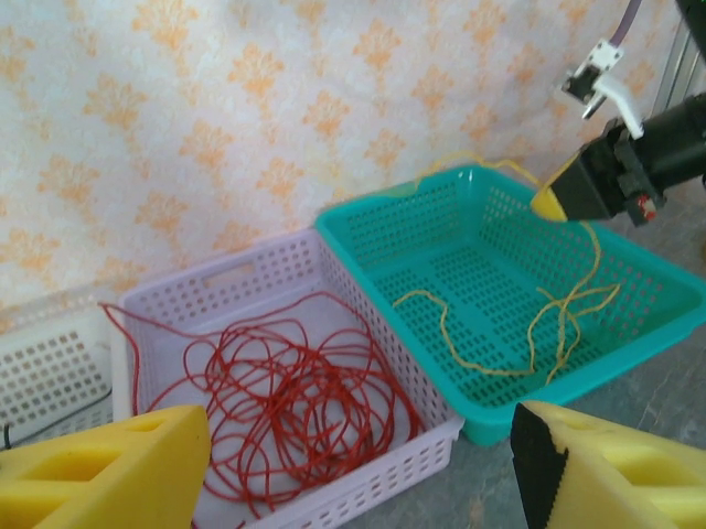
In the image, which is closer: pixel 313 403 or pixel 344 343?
pixel 313 403

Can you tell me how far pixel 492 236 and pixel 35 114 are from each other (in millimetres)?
542

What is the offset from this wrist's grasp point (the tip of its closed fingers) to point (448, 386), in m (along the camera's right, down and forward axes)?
(0.075, 0.056, 0.233)

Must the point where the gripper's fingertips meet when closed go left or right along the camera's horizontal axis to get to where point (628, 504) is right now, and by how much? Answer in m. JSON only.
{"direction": "right", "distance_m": 0.035}

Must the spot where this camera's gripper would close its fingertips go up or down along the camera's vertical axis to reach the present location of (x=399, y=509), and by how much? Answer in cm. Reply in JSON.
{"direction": "down", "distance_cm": 16.9}

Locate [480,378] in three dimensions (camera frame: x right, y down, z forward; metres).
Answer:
(0.138, 0.118, 0.450)

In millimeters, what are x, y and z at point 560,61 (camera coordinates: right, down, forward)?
(294, -282, 592)

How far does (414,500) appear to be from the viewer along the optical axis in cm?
36.3

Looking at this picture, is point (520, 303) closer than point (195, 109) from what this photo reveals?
No

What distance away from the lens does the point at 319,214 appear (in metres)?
0.576

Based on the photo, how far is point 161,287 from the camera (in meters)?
0.520

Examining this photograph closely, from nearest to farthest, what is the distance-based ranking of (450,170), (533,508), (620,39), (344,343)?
(533,508)
(620,39)
(344,343)
(450,170)

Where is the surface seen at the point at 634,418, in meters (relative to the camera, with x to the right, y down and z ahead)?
(0.265, 0.141, 0.396)

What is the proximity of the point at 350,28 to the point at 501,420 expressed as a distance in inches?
16.41

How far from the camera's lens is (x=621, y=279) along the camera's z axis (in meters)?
0.435

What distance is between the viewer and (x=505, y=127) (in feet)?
2.021

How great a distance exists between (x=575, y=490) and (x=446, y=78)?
554mm

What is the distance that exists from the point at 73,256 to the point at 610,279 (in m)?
0.583

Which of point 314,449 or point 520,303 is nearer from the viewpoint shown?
point 314,449

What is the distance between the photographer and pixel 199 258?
54.3 centimetres

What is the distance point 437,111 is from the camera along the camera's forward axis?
562 millimetres

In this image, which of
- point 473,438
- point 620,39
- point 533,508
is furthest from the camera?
point 473,438

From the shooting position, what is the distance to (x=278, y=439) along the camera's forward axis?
413 mm

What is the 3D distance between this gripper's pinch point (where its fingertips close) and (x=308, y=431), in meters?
0.356

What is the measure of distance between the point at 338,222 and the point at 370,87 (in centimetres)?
16.7

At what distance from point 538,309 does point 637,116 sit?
0.838 ft

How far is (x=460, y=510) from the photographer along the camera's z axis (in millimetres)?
353
